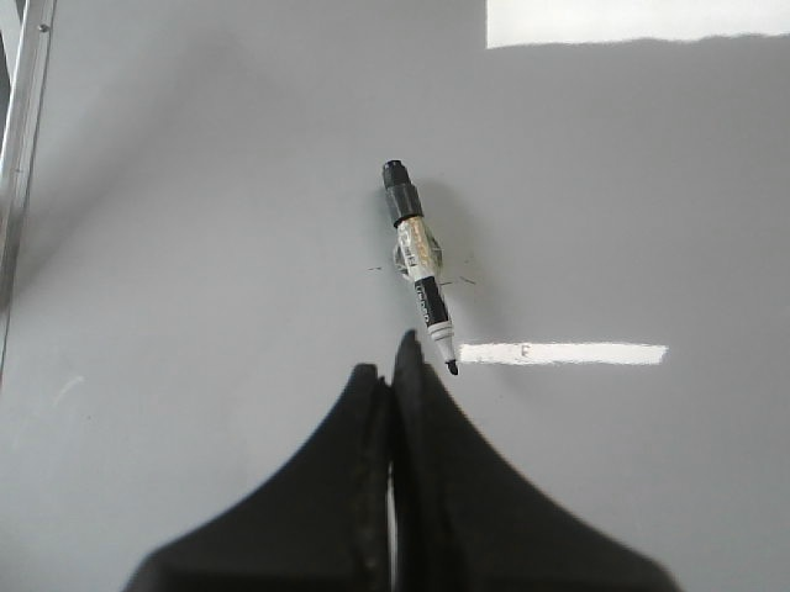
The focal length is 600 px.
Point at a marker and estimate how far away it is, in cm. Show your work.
Pixel: (415, 246)
Edges: (390, 160), (452, 372)
Apparent span = sqrt((452 - 390)**2 + (372 - 160)**2) = 221 px
Real span ~ 13.5 cm
Distance from the camera = focal length * real span / apparent span = 600 * 13.5 / 221 = 36.7 cm
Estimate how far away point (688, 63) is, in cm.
40.7
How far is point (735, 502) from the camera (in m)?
0.350
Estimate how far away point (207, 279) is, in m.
0.387
